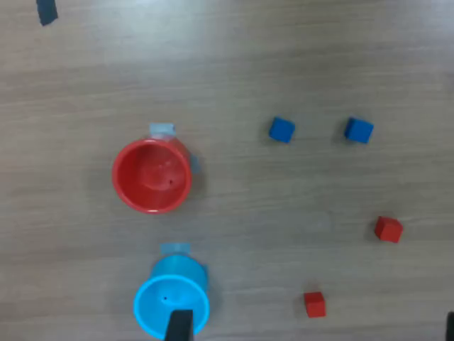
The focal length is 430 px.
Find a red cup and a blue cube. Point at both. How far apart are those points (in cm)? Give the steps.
Red cup: pixel (152, 177), depth: about 59.1 cm
Blue cube: pixel (282, 128), depth: about 54.9 cm
Offset across the image: about 18.4 cm
Depth offset = 59.1 - 54.9 = 4.2 cm
Straight-line distance = sqrt(offset across the image^2 + depth offset^2) = sqrt(18.4^2 + 4.2^2) = 18.9 cm
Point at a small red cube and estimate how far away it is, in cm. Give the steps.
Location: (388, 227)
Edges: (386, 240), (391, 218)
Apparent size = sqrt((391 - 386)^2 + (240 - 218)^2) = 23 px
Physical size: about 3.2 cm
Distance from the camera = focal length * physical size / apparent size = 430 * 3.2 / 23 = 59.8 cm
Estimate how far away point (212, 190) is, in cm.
60.3
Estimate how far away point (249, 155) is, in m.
0.59
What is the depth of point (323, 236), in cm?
62.0
